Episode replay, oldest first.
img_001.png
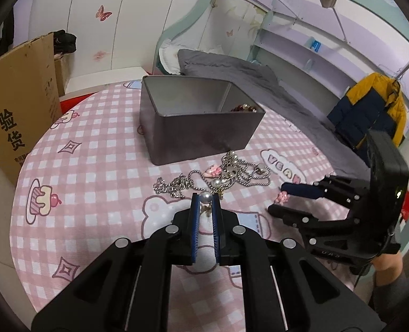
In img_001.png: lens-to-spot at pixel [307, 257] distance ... 55mm.
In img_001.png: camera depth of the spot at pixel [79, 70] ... 803mm.
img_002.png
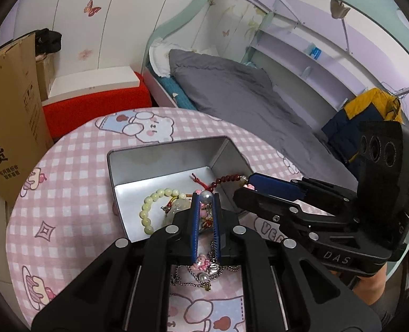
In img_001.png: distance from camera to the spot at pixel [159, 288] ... 45mm.
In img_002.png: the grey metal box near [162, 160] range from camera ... 177mm.
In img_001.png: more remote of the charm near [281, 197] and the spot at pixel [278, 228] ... The charm near [281, 197].
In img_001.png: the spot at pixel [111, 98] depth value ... 232mm.
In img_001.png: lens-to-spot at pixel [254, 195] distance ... 187mm.
